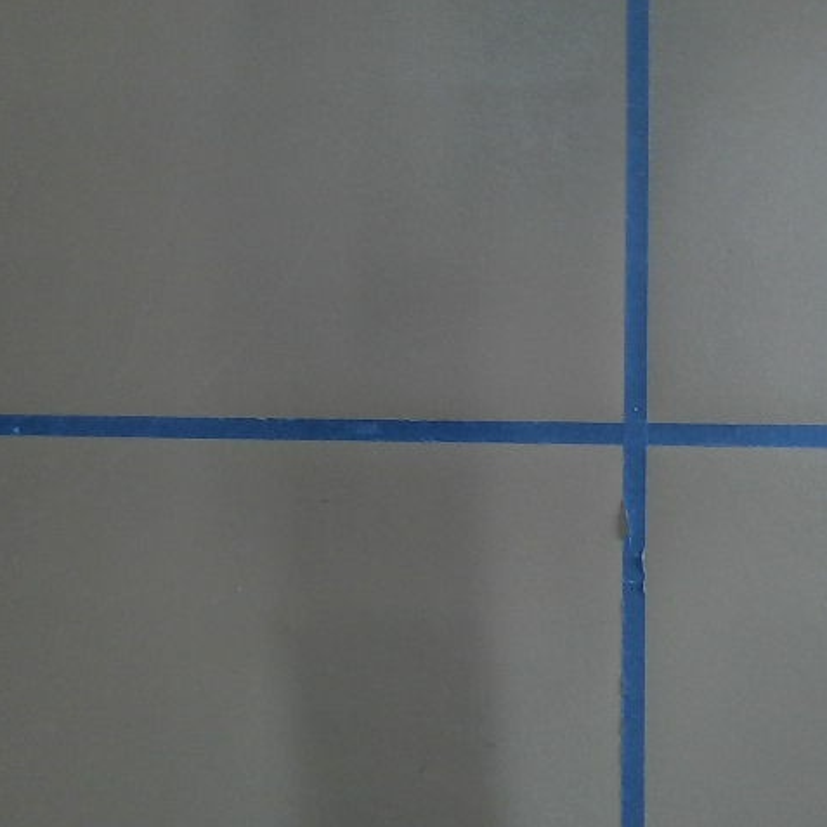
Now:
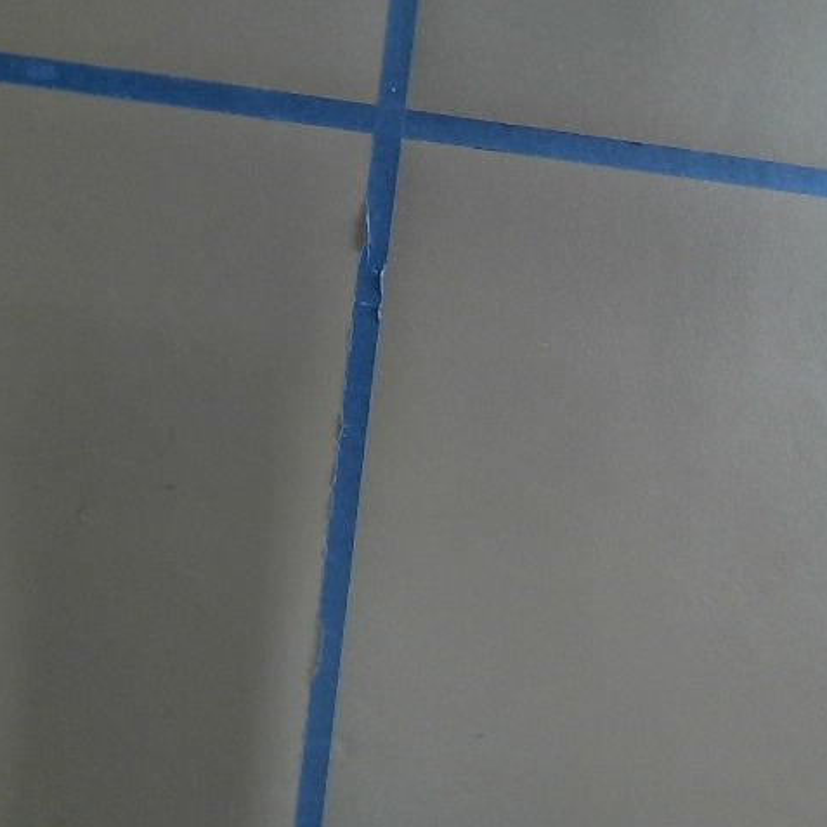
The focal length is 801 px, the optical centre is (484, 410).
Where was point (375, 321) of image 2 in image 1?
[641, 596]
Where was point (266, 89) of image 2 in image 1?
[536, 421]
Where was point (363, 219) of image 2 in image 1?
[622, 513]
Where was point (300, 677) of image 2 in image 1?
out of view
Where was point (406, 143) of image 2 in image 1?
[650, 449]
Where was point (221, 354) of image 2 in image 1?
[520, 634]
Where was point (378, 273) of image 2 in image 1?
[640, 555]
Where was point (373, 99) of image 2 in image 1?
[621, 418]
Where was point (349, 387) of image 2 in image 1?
[625, 652]
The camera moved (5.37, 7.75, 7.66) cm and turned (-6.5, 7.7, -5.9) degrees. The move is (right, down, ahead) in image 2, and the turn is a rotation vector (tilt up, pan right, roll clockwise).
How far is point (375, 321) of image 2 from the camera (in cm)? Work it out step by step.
Same point in image 1: (641, 596)
Lens distortion: small
With the camera's turn undone = (641, 596) rotated by (6.5, -7.7, 5.9) degrees = (515, 509)
Shift in y = 509 - 321 = 188 px
Pixels from centre = 509 - 410 = 99 px
Depth = (focal length * move down - pixels from centre * move ahead) / shift = (801 * 7.75 - 99 * 7.66) / 188 = (6207.75 - 758.34) / 188 = 5449.41 / 188 = 29.0 cm
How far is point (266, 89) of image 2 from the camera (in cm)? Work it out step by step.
Same point in image 1: (536, 421)
Lens distortion: small
With the camera's turn undone = (536, 421) rotated by (6.5, -7.7, 5.9) degrees = (432, 330)
Shift in y = 330 - 89 = 241 px
Pixels from centre = 330 - 410 = -80 px
Depth = (focal length * move down - pixels from centre * move ahead) / shift = (801 * 7.75 - (-80) * 7.66) / 241 = (6207.75 - (-612.8)) / 241 = 6820.55 / 241 = 28.3 cm
